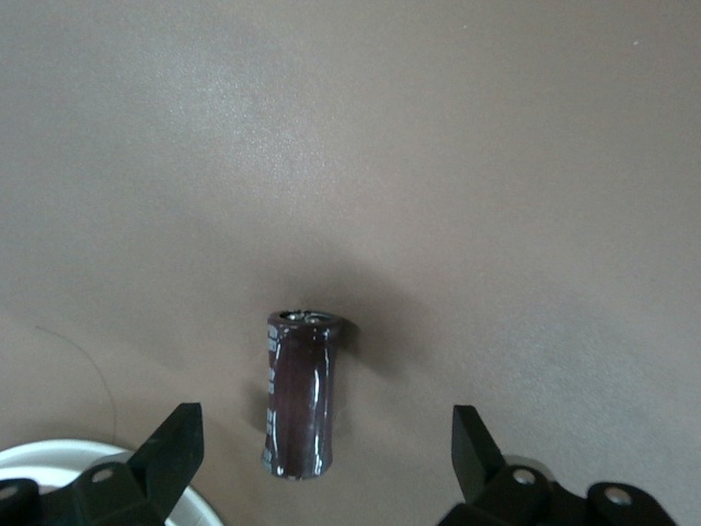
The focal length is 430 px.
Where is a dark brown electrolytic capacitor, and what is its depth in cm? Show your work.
Location: (302, 336)
Edge pixels: (292, 478), (305, 312)
Size in the image = √((305 - 292)² + (478 - 312)²) = 167 px
Physical size ≈ 6.4 cm
Distance from the camera = focal length × physical size / size in the image = 430 × 6.4 / 167 = 16.5 cm
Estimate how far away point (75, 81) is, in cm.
18.0
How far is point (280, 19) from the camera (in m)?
0.175
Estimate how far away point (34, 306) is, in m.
0.188
